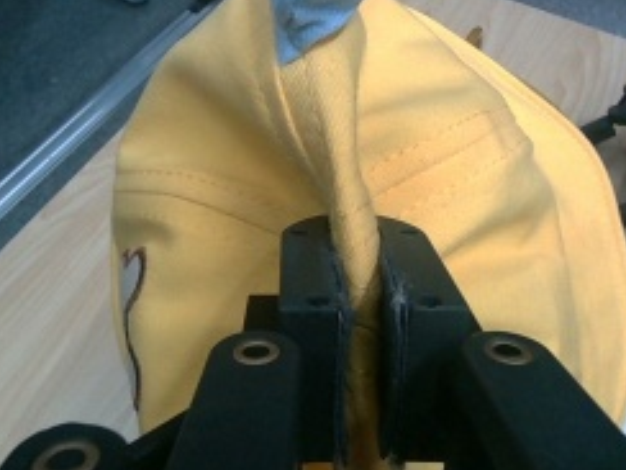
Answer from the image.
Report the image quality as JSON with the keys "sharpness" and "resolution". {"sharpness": "slightly soft", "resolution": "low"}
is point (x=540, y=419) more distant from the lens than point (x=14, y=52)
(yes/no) No.
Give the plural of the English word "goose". Geese
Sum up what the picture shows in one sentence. A black two-fingered gripper is pinching a fold of a yellow fabric hat over a light wood-look surface.
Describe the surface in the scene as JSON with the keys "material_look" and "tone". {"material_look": "wood grain", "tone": "light"}
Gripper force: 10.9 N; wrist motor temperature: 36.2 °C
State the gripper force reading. The gripper force is 10.9 N.
